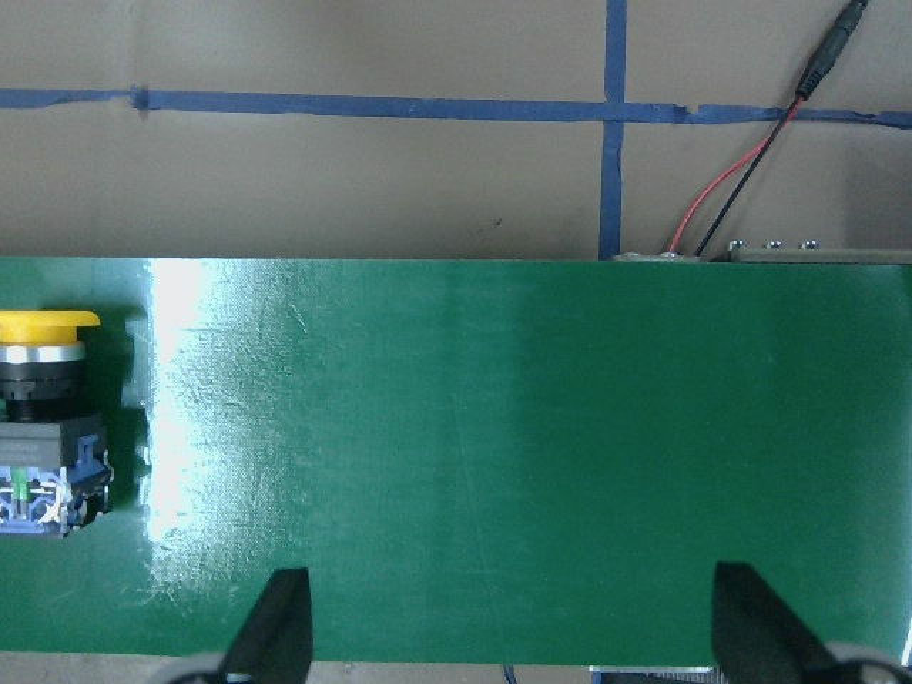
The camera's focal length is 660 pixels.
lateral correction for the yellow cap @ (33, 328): Left.
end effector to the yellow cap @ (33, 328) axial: 8.0cm.
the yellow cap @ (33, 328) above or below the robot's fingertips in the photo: Above.
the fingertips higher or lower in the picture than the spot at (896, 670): Higher.
